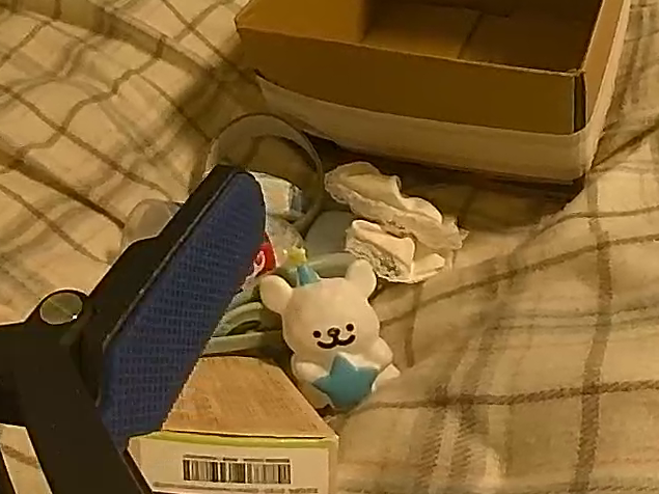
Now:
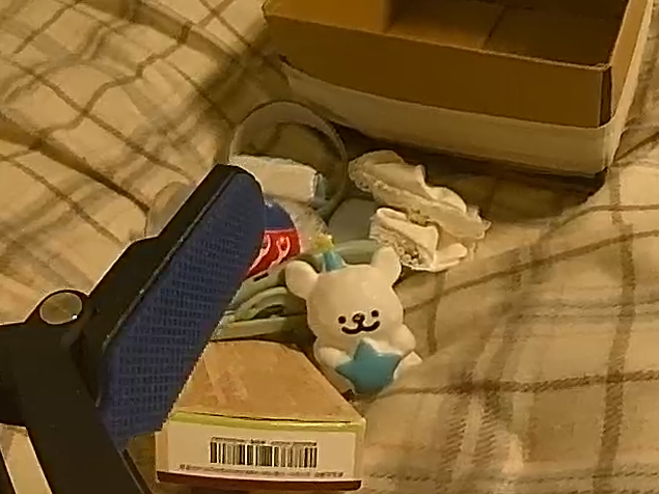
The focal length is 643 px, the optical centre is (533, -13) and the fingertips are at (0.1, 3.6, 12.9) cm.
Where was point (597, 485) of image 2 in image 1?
out of view
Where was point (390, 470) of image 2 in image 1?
[367, 486]
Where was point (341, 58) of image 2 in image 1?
[316, 70]
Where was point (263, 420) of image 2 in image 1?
[235, 437]
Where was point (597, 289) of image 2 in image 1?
[573, 298]
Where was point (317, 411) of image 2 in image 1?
[289, 428]
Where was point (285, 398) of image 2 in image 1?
[258, 414]
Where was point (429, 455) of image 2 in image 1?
[405, 470]
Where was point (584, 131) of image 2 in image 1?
[558, 138]
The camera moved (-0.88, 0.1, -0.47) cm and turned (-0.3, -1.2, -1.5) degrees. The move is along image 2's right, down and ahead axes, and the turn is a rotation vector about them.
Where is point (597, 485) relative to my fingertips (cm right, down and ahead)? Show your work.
Match in image 1: out of view, so can't triangulate
Depth ≈ 16.1 cm
Right of the camera ≈ 2.1 cm
Down from the camera ≈ 16.1 cm
From the fingertips = (right, down, depth) − fingertips = (2.1, 16.1, 16.1) − (0.1, 3.6, 12.9) = (2.0, 12.5, 3.2) cm
Is that point where the fingertips would close? no
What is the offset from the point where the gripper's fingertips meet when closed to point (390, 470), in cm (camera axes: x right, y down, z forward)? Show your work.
Match in image 1: (367, 486)
Lens distortion: too large to triangulate
Depth ≈ 17.8 cm
Right of the camera ≈ -5.1 cm
Down from the camera ≈ 17.3 cm
From the fingertips = (right, down, depth) − fingertips = (-5.1, 17.3, 17.8) − (0.1, 3.6, 12.9) = (-5.2, 13.7, 4.9) cm
Is that point where the fingertips would close? no
